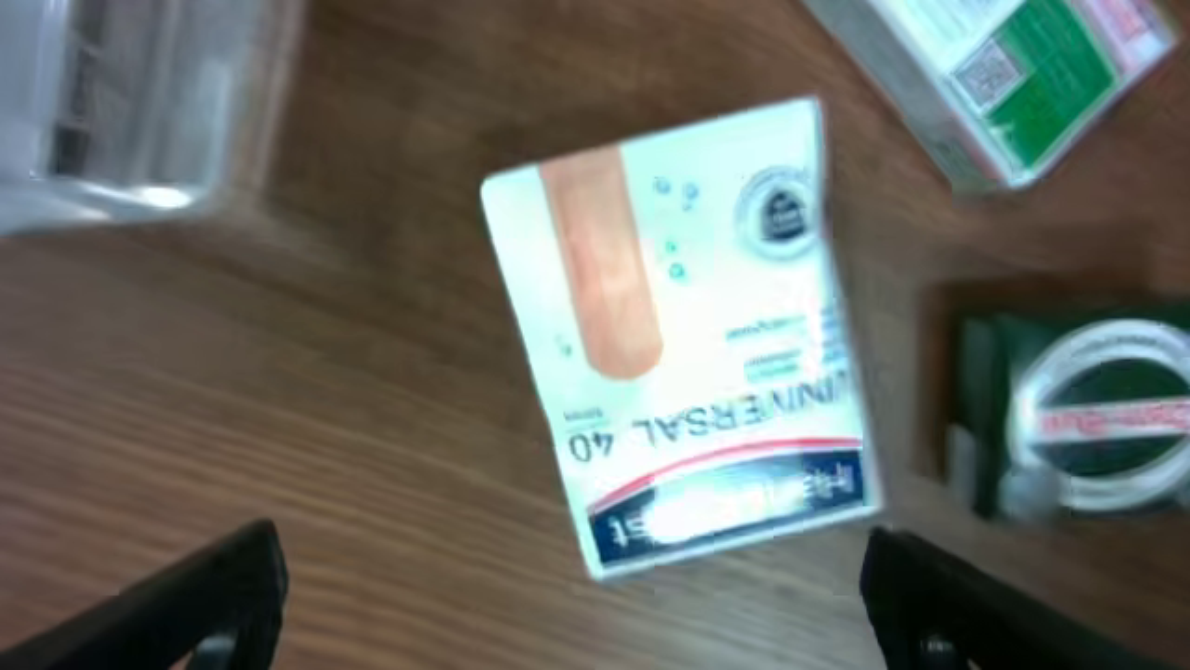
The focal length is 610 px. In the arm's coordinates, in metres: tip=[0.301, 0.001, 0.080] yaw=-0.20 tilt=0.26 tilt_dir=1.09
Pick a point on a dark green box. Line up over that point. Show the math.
Dark green box: pixel (1079, 410)
Where the gripper would land: (573, 431)
Offset right in the picture ~ 0.139 m
Offset up in the picture ~ 0.002 m
Picture right, in the arm's axes = (cos(yaw), sin(yaw)) = (cos(-0.20), sin(-0.20)) = (0.980, -0.199)
Picture up, in the arm's axes = (-sin(yaw), cos(yaw)) = (0.199, 0.980)
Move = offset right * picture right + offset up * picture up = 0.139 * (0.980, -0.199) + 0.002 * (0.199, 0.980) = (0.137, -0.026) m
Target = tip + move = (0.301, 0.001) + (0.137, -0.026) = (0.438, -0.025) m
Distance to move = sqrt(0.137**2 + (-0.026)**2) = 0.139 m
Lined up already (within 0.02 m)? 0.139 >= 0.02, so no
